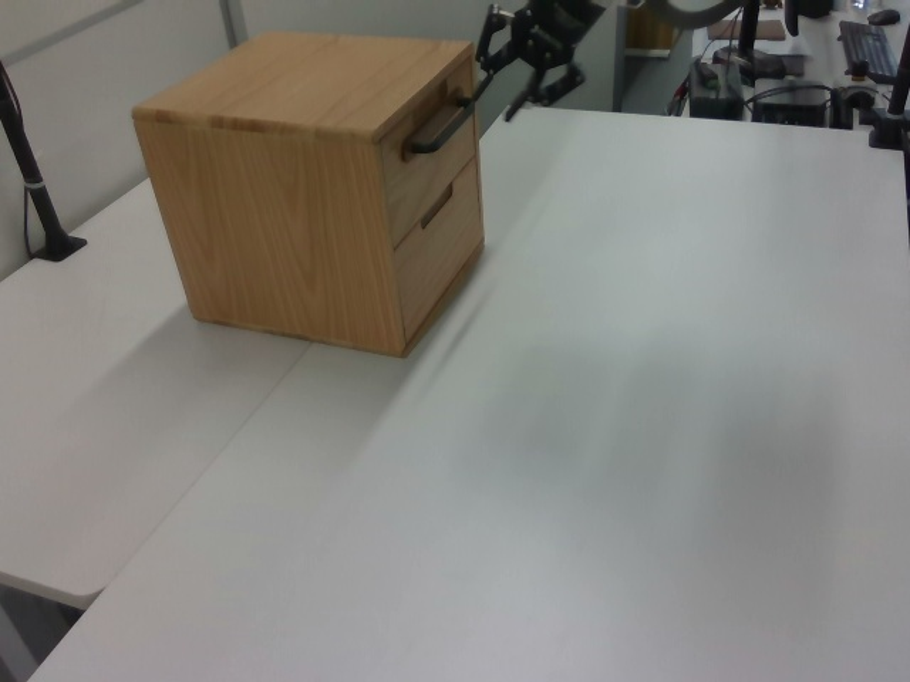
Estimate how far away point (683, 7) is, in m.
0.816
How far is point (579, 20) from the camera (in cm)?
94.9
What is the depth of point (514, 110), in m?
1.057
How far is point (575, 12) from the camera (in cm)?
94.1
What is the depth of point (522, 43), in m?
0.988
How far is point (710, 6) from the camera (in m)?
0.810
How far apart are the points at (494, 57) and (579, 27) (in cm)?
11.7
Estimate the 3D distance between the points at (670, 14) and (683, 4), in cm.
2.0
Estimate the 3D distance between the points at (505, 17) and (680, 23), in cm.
22.6
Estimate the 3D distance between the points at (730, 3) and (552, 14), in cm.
20.9
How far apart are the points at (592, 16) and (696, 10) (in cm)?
16.2
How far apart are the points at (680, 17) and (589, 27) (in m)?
0.158
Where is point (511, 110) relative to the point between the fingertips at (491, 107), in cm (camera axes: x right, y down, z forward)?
2.4, 0.4, -0.1
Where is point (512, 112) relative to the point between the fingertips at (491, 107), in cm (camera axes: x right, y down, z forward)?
2.6, 0.9, -0.9
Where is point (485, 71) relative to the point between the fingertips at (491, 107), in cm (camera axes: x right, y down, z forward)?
-0.8, -3.2, -3.8
